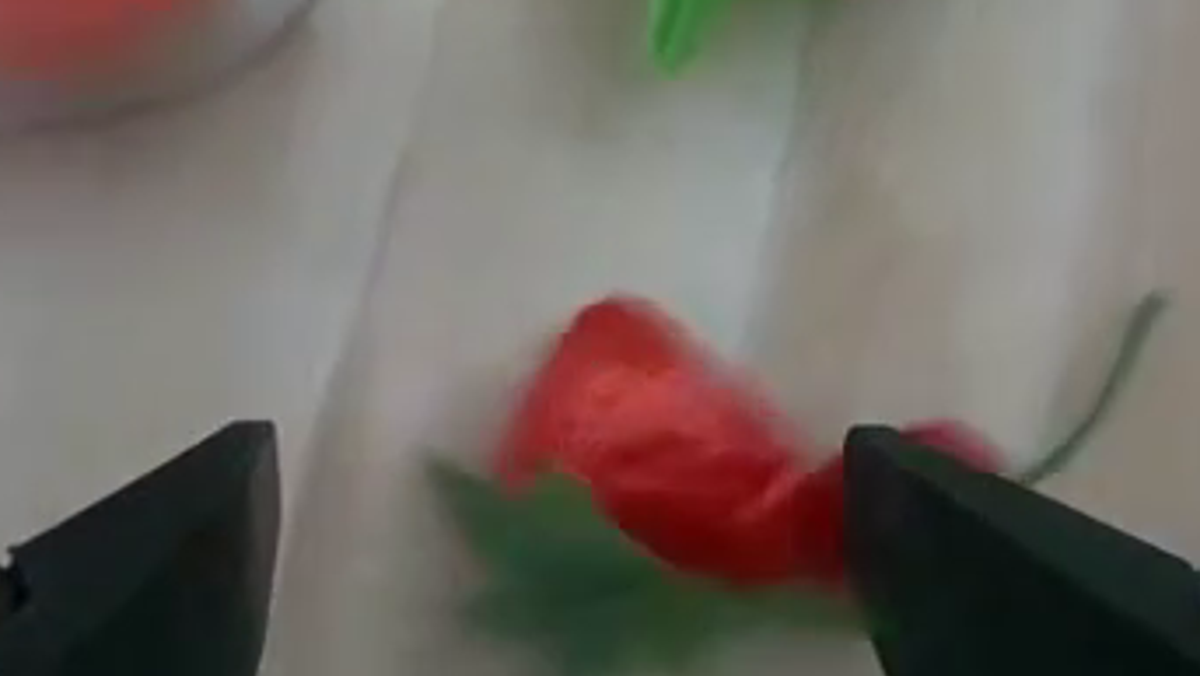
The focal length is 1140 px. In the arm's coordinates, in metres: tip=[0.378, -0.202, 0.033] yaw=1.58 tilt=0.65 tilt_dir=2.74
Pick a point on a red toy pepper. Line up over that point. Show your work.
Red toy pepper: pixel (680, 457)
Where the gripper would land: (509, 481)
Error right in the picture: about 0.015 m
Error up in the picture: about 0.002 m
Picture right, in the arm's axes = (cos(yaw), sin(yaw)) = (cos(1.58), sin(1.58)) = (-0.009, 1.000)
Picture up, in the arm's axes = (-sin(yaw), cos(yaw)) = (-1.000, -0.009)
Move = error right * picture right + error up * picture up = 0.015 * (-0.009, 1.000) + 0.002 * (-1.000, -0.009) = (-0.002, 0.015) m
Target = tip + move = (0.378, -0.202) + (-0.002, 0.015) = (0.376, -0.187) m
Length of the move = sqrt((-0.002)^2 + 0.015^2) = 0.015 m
Lined up to begin with (within 0.02 m)? 0.015 < 0.02, so yes
